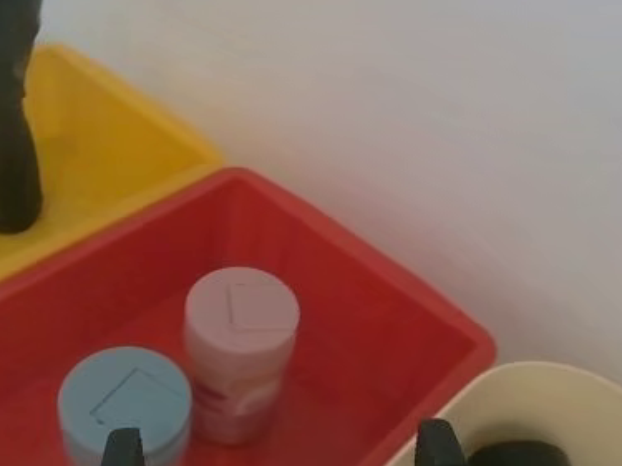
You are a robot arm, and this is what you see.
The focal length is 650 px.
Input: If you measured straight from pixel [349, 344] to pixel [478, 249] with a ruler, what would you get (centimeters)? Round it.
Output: 9
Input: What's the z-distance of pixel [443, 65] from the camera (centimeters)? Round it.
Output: 35
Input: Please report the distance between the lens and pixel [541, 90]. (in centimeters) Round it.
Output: 32
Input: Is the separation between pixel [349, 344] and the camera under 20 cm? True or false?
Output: False.
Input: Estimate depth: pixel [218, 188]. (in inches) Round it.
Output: 14
